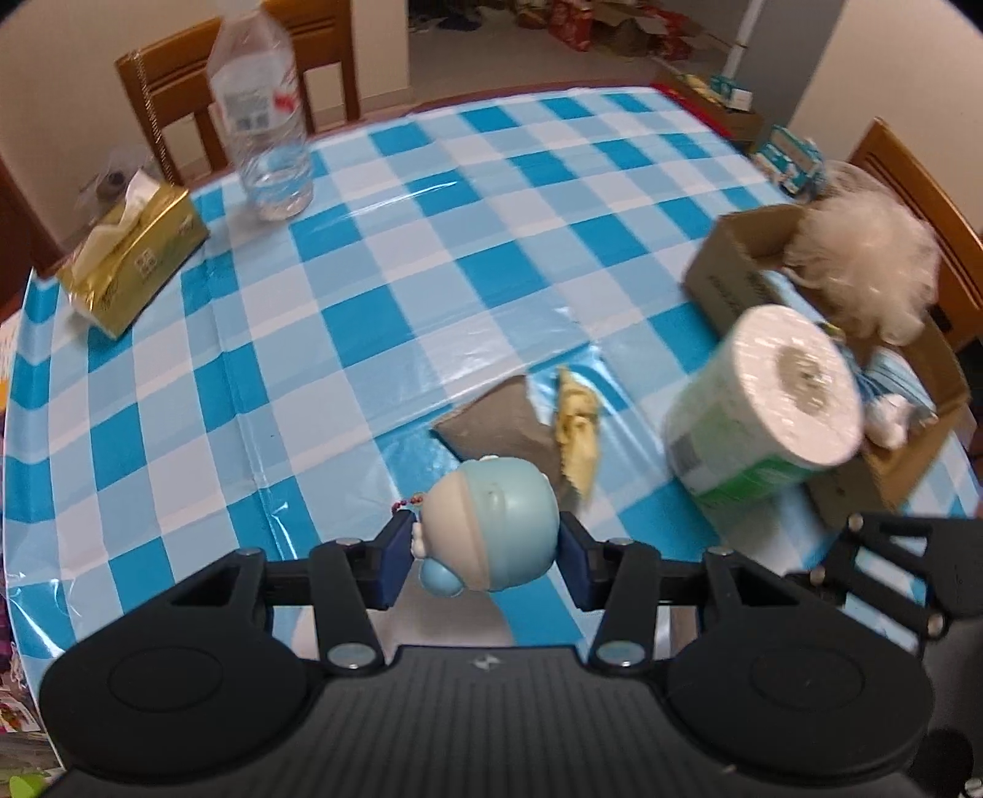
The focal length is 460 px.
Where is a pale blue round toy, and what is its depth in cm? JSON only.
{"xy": [492, 528], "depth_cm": 13.3}
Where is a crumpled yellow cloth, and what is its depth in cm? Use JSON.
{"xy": [578, 430], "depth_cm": 26.3}
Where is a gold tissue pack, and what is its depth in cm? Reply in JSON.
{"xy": [136, 258], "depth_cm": 28.4}
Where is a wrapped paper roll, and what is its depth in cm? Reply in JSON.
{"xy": [768, 406], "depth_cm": 20.3}
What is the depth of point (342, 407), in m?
0.294
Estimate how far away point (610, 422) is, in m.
0.304
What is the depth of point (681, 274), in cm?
37.0
